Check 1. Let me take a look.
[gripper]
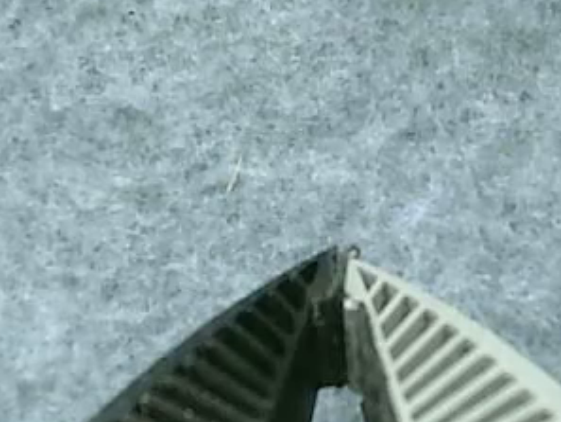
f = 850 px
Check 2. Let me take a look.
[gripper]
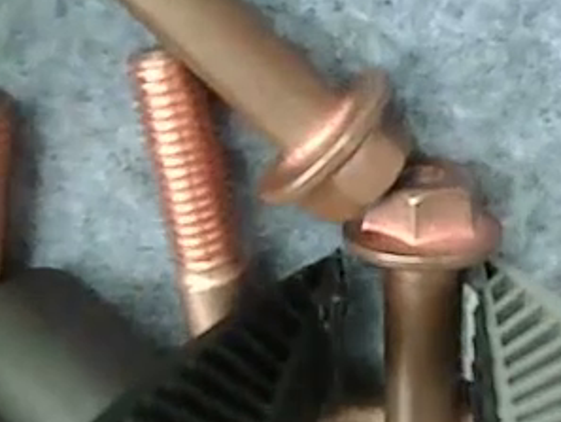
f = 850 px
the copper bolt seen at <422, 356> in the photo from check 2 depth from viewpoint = 111 mm
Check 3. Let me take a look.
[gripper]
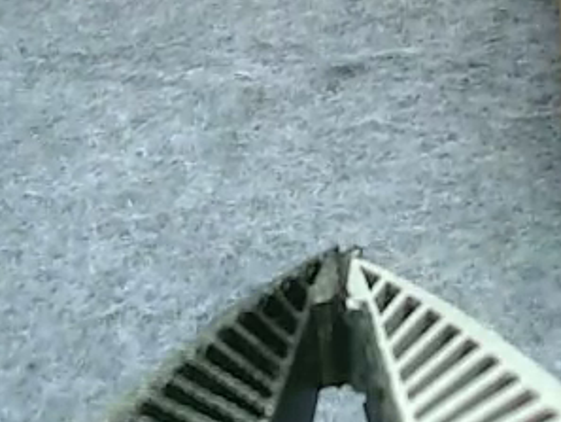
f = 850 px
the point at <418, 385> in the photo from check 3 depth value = 103 mm
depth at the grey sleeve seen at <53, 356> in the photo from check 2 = 114 mm
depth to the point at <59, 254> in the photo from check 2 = 126 mm
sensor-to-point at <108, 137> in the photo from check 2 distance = 115 mm
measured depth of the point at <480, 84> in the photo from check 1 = 131 mm
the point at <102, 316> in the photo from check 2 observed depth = 120 mm
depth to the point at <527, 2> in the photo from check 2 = 100 mm
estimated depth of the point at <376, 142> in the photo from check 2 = 100 mm
